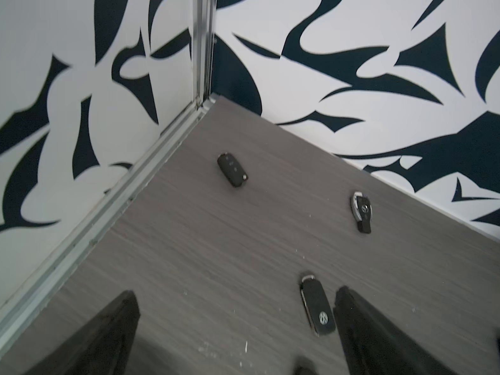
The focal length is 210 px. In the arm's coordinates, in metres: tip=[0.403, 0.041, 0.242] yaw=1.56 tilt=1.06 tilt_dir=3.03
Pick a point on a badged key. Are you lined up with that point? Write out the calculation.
Badged key: pixel (317, 309)
Spot straight below the gripper: (202, 323)
Gap right in the picture ≈ 0.161 m
Gap up in the picture ≈ 0.016 m
Picture right, in the arm's axes = (cos(yaw), sin(yaw)) = (cos(1.56), sin(1.56)) = (0.011, 1.000)
Picture up, in the arm's axes = (-sin(yaw), cos(yaw)) = (-1.000, 0.011)
Move = gap right × picture right + gap up × picture up = 0.161 × (0.011, 1.000) + 0.016 × (-1.000, 0.011) = (-0.014, 0.161) m
Goal = tip + move = (0.403, 0.041) + (-0.014, 0.161) = (0.389, 0.202) m
Length of the move = √((-0.014)² + 0.161²) = 0.162 m
Lined up (within 0.02 m)? 0.162 ≥ 0.02, so no
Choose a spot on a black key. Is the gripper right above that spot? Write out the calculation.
Black key: pixel (231, 169)
Spot straight below the gripper: (202, 323)
Gap right in the picture ≈ 0.036 m
Gap up in the picture ≈ 0.222 m
Picture right, in the arm's axes = (cos(yaw), sin(yaw)) = (cos(1.56), sin(1.56)) = (0.011, 1.000)
Picture up, in the arm's axes = (-sin(yaw), cos(yaw)) = (-1.000, 0.011)
Move = gap right × picture right + gap up × picture up = 0.036 × (0.011, 1.000) + 0.222 × (-1.000, 0.011) = (-0.222, 0.038) m
Goal = tip + move = (0.403, 0.041) + (-0.222, 0.038) = (0.181, 0.079) m
Length of the move = √((-0.222)² + 0.038²) = 0.225 m
Lined up (within 0.02 m)? 0.225 ≥ 0.02, so no
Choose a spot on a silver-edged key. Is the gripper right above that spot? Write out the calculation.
Silver-edged key: pixel (361, 212)
Spot straight below the gripper: (202, 323)
Gap right in the picture ≈ 0.285 m
Gap up in the picture ≈ 0.167 m
Picture right, in the arm's axes = (cos(yaw), sin(yaw)) = (cos(1.56), sin(1.56)) = (0.011, 1.000)
Picture up, in the arm's axes = (-sin(yaw), cos(yaw)) = (-1.000, 0.011)
Move = gap right × picture right + gap up × picture up = 0.285 × (0.011, 1.000) + 0.167 × (-1.000, 0.011) = (-0.164, 0.287) m
Goal = tip + move = (0.403, 0.041) + (-0.164, 0.287) = (0.239, 0.328) m
Length of the move = √((-0.164)² + 0.287²) = 0.331 m
Lined up (within 0.02 m)? 0.331 ≥ 0.02, so no
